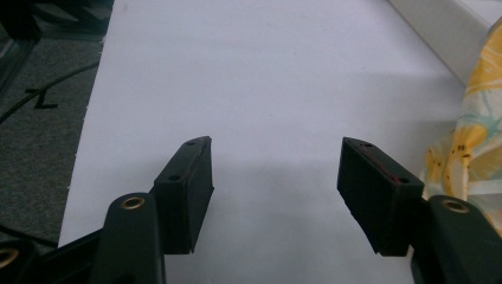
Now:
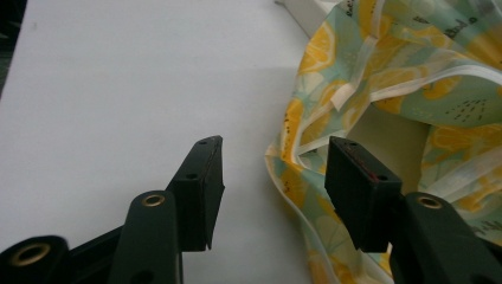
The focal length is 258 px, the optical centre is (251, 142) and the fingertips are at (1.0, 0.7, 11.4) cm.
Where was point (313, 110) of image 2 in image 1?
[493, 140]
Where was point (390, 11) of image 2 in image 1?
out of view
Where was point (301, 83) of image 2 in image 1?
[483, 103]
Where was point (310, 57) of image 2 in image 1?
[492, 65]
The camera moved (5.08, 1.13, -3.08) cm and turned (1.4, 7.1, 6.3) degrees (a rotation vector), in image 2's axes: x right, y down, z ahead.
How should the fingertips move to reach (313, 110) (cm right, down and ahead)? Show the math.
Match in image 1: (493, 140)
Lens distortion: small
Corrected for the turn = (493, 140) rotated by (-1.4, -7.1, -6.3) degrees = (438, 124)
Parallax in x = 438 - 313 = 125 px
Pixels from centre = 438 - 251 = 187 px
Depth = (focal length × move right - pixels from centre × move ahead) / parallax = (258 × 5.08 - 187 × (-3.08)) / 125 = (1310.64 - (-575.96)) / 125 = 1886.6 / 125 = 15.1 cm
Right of the camera = (x - centre x) × depth / focal length = (313 - 251) × 15.1 / 258 = 3.6 cm
Down from the camera = (y - centre y) × depth / focal length = (110 - 142) × 15.1 / 258 = -1.9 cm
Offset = (right, down, depth) - fingertips = (3.6, -1.9, 15.1) - (1.0, 0.7, 11.4) = (2.6, -2.6, 3.7) cm
If I closed now, would that point be between the fingertips? no
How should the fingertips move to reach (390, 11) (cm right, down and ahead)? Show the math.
Match in image 1: out of view, so can't triangulate
Depth by eye ≈ 15.2 cm
Right of the camera = (x - centre x) × depth / focal length = (390 - 251) × 15.2 / 258 = 8.2 cm
Down from the camera = (y - centre y) × depth / focal length = (11 - 142) × 15.2 / 258 = -7.7 cm
Offset = (right, down, depth) - fingertips = (8.2, -7.7, 15.2) - (1.0, 0.7, 11.4) = (7.2, -8.4, 3.8) cm
If I closed now, would that point be between the fingertips? no
